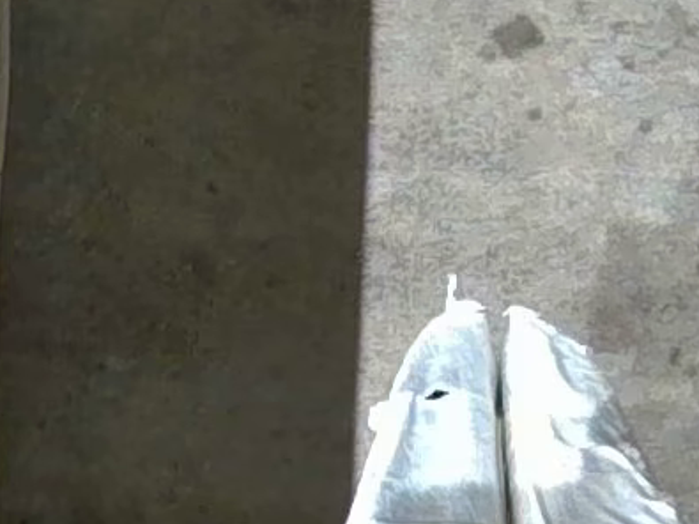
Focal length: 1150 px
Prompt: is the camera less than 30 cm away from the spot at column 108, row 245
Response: No.

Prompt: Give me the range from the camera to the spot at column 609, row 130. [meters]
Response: 0.56

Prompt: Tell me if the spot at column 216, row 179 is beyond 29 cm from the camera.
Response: Yes.

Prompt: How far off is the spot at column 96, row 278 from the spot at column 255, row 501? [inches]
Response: 5

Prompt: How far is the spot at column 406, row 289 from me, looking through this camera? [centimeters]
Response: 56

